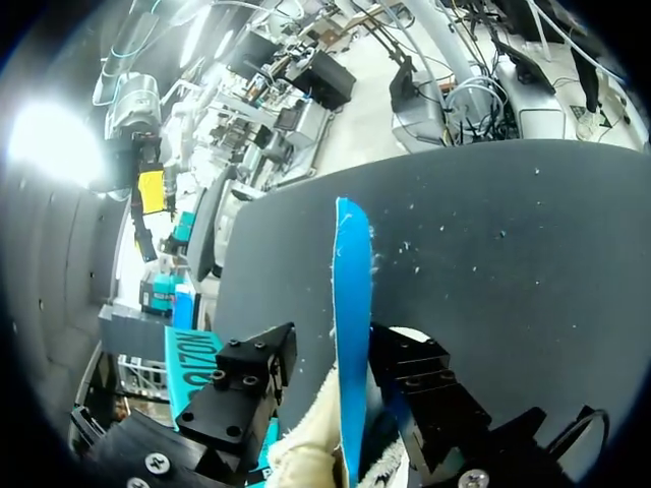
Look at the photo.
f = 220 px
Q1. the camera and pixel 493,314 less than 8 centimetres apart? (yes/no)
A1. no

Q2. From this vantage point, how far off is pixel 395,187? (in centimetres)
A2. 20.8 centimetres

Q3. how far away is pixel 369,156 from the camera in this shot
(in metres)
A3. 1.287 metres

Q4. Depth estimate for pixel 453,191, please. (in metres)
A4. 0.160 metres

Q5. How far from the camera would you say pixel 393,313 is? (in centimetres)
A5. 17.6 centimetres

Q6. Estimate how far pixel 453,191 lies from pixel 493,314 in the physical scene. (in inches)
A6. 4.2 inches

